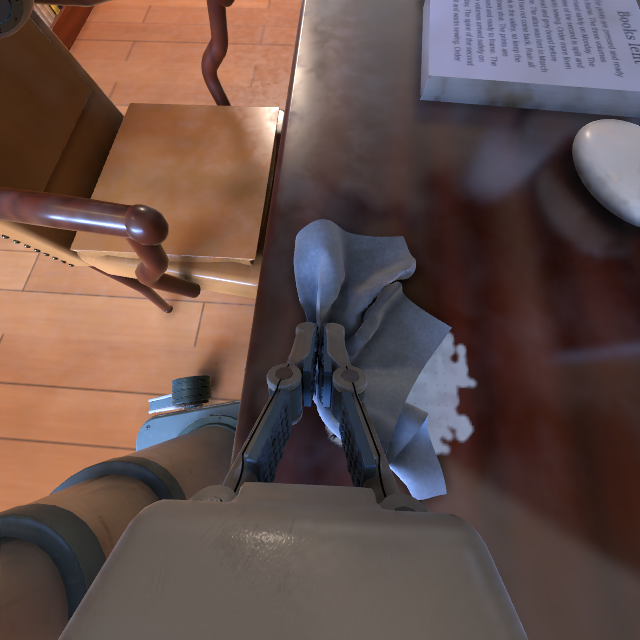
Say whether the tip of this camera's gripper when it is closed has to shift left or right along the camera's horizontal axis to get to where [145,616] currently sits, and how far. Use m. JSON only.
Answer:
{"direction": "left", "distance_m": 0.026}

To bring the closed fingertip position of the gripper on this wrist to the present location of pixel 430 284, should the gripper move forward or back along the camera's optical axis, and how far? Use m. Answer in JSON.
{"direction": "forward", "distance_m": 0.033}

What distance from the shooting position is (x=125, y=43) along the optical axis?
1.454 meters

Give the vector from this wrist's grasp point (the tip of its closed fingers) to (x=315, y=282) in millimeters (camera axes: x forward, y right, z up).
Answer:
(21, -3, 44)

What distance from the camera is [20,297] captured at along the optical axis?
99.5 cm

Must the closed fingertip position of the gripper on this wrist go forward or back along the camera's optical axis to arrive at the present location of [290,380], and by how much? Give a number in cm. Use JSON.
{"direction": "back", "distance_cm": 3.9}

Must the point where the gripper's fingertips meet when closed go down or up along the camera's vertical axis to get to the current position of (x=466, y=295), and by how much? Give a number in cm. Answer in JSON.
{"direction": "up", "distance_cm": 3.7}

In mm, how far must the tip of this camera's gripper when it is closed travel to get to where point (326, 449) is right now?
60

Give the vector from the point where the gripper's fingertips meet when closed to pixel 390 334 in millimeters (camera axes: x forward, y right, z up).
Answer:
(21, 48, 9)

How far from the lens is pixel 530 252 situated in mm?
174

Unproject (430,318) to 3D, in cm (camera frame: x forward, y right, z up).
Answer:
(15.7, 7.6, 0.1)

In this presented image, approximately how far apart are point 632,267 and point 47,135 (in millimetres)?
894

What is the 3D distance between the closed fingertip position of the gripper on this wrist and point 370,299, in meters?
0.048

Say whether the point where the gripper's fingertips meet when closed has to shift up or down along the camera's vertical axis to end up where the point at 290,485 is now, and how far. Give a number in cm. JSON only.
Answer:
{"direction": "down", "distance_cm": 2.1}

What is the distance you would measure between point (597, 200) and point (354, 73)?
0.243m

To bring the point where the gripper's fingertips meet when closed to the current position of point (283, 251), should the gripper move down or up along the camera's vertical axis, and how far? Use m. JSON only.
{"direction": "up", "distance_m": 0.072}

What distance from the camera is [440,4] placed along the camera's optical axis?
229 mm

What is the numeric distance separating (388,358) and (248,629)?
13.2 cm

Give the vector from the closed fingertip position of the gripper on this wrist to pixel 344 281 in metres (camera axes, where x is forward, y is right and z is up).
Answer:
(0.029, 0.018, 0.047)

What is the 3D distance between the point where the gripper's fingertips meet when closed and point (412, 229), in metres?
0.125
